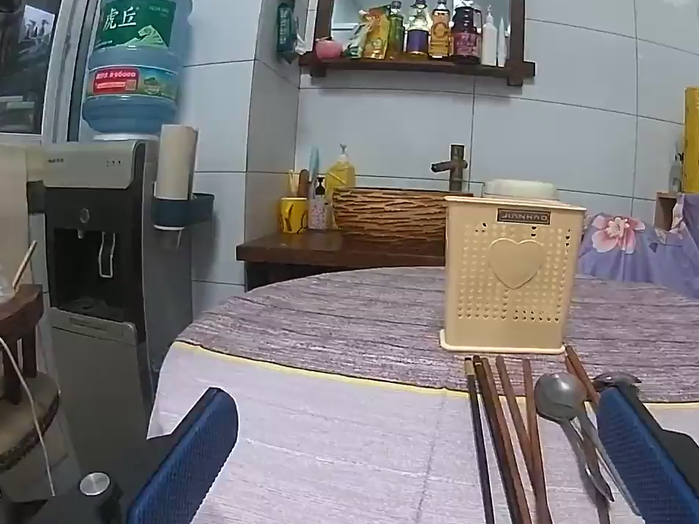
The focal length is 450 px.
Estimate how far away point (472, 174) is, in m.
1.465
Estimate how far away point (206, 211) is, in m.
1.014
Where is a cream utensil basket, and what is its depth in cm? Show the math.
Pixel: (511, 253)
Edges: (446, 273), (573, 278)
Apparent size = √((573 - 446)² + (278 - 273)²) = 127 px
Actual size ≈ 13.1 cm
Depth = focal length × actual size / apparent size = 450 × 13.1 / 127 = 46.4 cm
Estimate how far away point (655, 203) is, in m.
1.458
